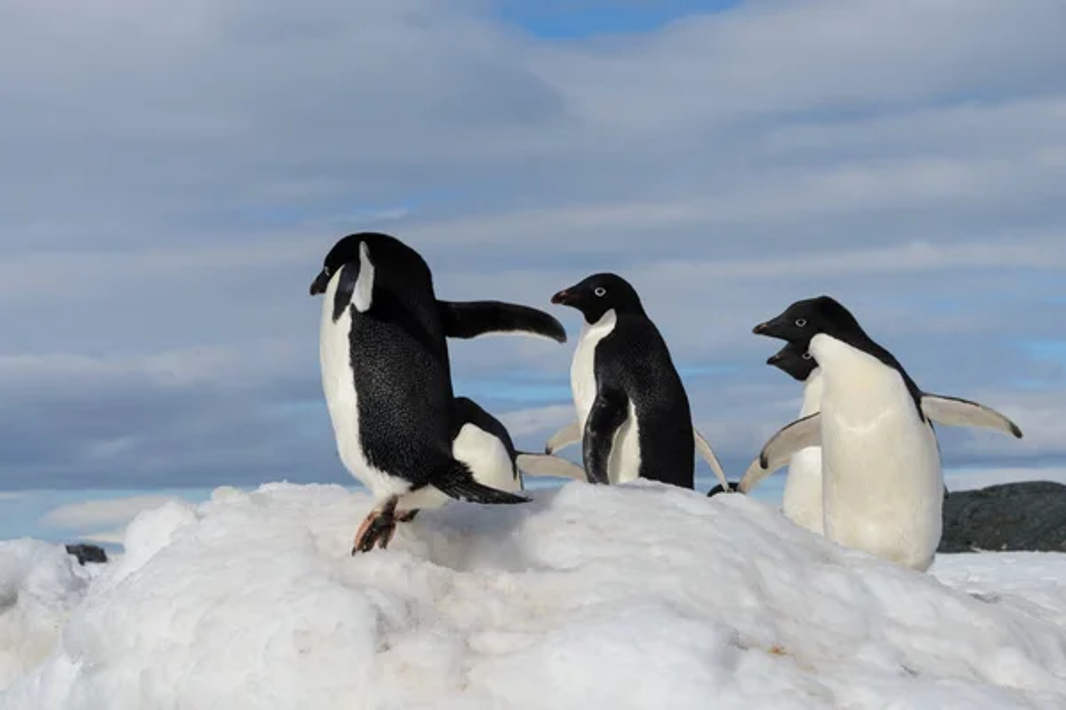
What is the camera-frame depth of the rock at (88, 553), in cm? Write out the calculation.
Edge pixels: (67, 553), (105, 550)
True span across the line of sight ≈ 31.9 cm
Apparent span = √((105 − 67)² + (553 − 550)²) = 38 px
Focal length ≈ 1360 px
Depth = focal length × true span / apparent span = 1360 × 31.9 / 38 = 1141.7 cm
